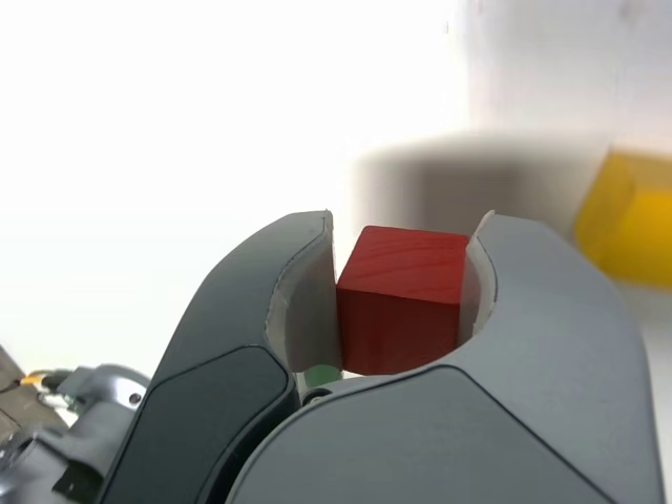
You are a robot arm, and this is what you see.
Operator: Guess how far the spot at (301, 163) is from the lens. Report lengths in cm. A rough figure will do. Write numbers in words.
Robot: Twenty-two centimetres
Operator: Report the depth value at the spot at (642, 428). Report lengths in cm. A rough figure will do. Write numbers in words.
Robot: Five centimetres
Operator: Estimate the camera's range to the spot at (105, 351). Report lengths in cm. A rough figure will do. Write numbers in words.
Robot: Thirty-nine centimetres
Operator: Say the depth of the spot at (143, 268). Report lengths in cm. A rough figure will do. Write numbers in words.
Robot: Thirty centimetres
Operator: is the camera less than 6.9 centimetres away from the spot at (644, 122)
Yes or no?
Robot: No
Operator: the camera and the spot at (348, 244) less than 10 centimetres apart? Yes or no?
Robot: No
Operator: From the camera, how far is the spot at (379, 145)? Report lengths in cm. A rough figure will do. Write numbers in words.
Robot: Twenty centimetres
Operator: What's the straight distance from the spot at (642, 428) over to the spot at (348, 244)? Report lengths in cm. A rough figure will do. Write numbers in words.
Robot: Nineteen centimetres
